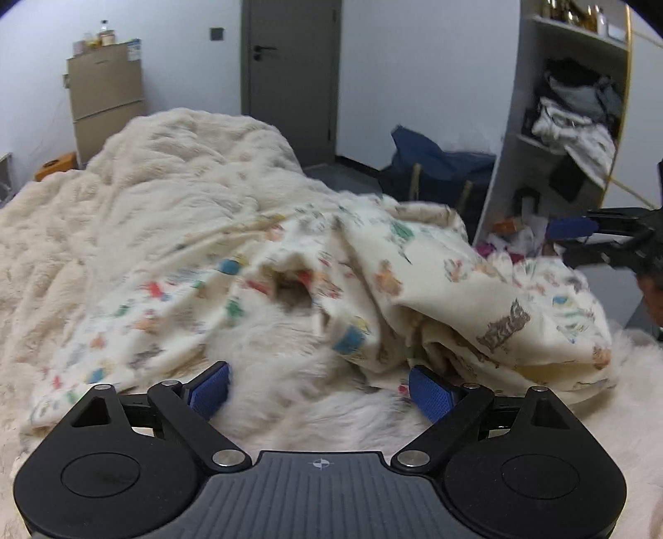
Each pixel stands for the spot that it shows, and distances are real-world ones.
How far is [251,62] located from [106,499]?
223.4cm

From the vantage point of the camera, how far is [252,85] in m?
1.685

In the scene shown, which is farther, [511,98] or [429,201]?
[429,201]

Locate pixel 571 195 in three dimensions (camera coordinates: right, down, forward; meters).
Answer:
(0.977, -0.397, 0.871)

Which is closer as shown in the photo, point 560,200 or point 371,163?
point 560,200

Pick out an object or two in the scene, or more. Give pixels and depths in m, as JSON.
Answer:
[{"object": "fluffy cream blanket", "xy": [145, 187], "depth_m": 0.425}]

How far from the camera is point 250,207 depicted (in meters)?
0.414

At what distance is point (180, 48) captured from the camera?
1275 millimetres

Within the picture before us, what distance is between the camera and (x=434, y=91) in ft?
4.887

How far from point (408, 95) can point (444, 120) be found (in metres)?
0.315

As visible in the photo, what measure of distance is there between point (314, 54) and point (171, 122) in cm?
185.0

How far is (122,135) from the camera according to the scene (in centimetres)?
51.7

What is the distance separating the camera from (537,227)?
47.33 inches

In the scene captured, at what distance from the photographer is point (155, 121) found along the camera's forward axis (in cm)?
52.4

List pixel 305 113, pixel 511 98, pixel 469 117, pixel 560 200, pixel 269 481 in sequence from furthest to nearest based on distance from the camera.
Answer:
pixel 305 113
pixel 469 117
pixel 560 200
pixel 511 98
pixel 269 481

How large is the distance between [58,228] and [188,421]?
2.291ft

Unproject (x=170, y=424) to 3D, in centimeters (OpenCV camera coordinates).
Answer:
(-4.1, 3.4, 7.3)

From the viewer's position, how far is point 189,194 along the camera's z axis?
0.374m
